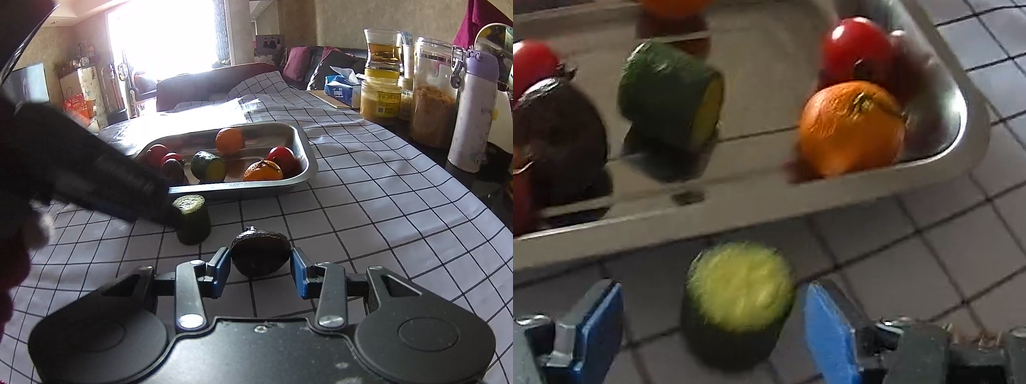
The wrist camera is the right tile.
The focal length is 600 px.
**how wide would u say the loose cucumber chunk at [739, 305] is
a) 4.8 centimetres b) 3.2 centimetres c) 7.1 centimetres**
b

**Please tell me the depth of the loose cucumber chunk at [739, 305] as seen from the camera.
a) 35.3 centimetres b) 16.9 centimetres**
b

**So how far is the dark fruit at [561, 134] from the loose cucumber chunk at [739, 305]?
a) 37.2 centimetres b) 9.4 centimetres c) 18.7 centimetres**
b

